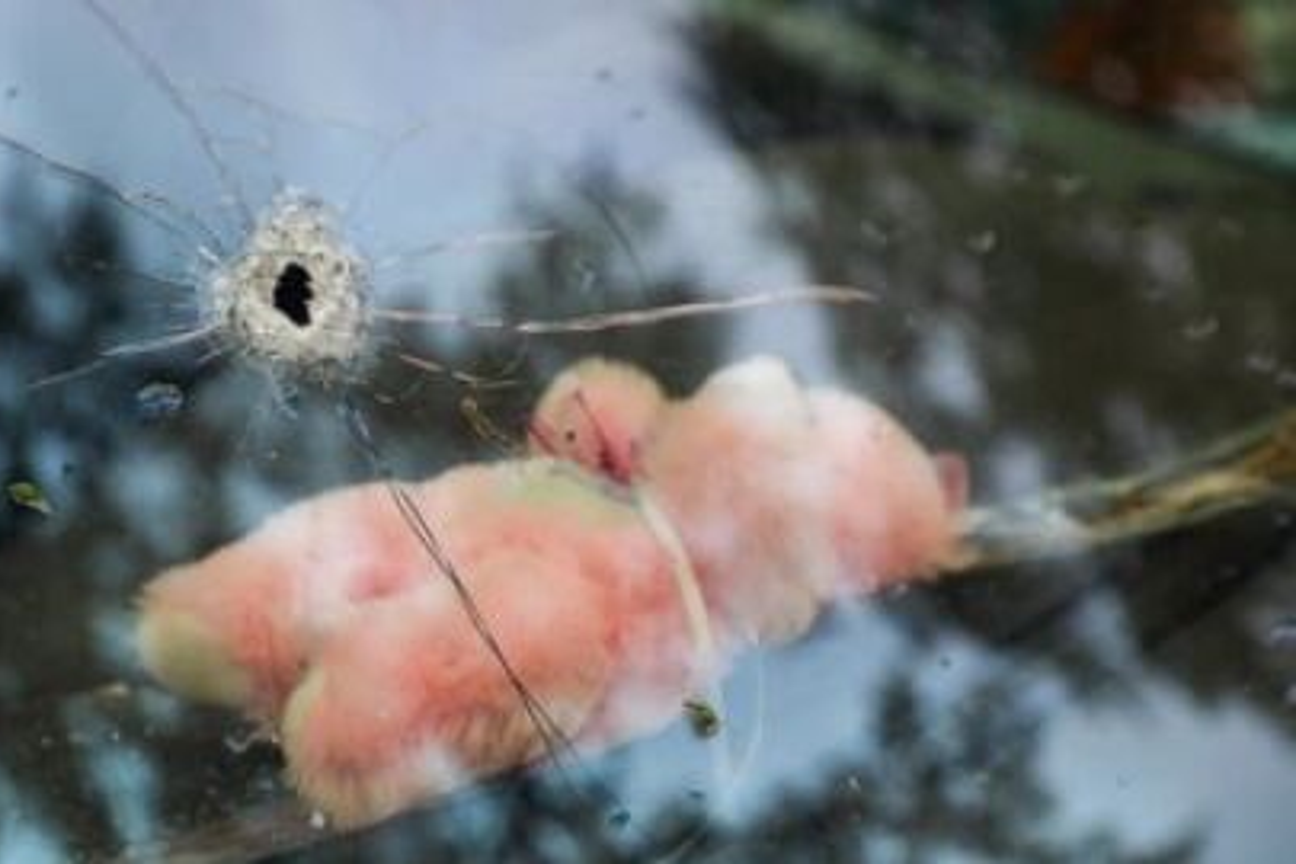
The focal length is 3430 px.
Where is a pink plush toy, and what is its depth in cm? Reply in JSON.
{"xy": [548, 577], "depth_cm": 67.0}
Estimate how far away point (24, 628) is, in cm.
68.6
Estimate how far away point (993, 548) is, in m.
0.703
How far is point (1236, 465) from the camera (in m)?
0.716
